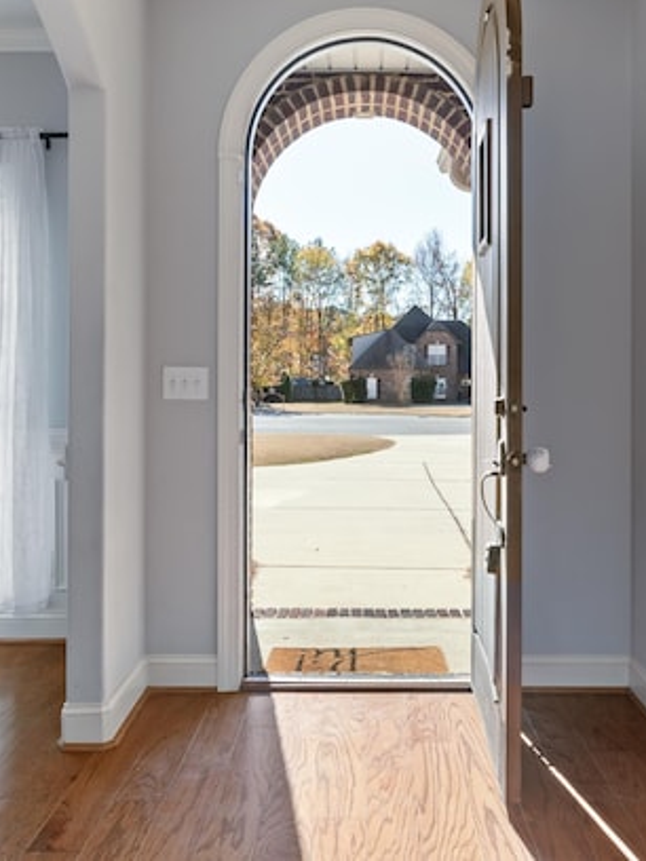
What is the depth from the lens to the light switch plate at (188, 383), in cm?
282.2
